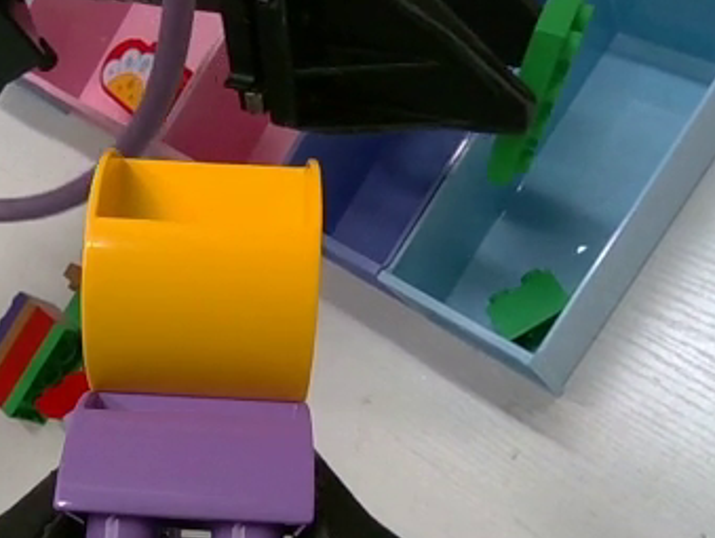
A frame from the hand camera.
From the viewpoint of this photo, the orange cylinder near x=199, y=275 is 109 millimeters away.
As far as I can tell, the purple brick near x=186, y=460 is 99 millimeters from the camera.
In this image, the depth of the point at x=378, y=51 is roughly 283 millimeters.
Along the camera's viewing axis, the point at x=443, y=112 is 294 millimeters out.
The point at x=241, y=363 has a depth from the camera of 111 millimeters.
From the camera's viewpoint, the farther of the point at x=631, y=317 and the point at x=129, y=357 is the point at x=631, y=317.
The camera sees the point at x=304, y=47 at a depth of 283 millimeters.
The point at x=424, y=283 lies at roughly 391 millimeters from the camera.
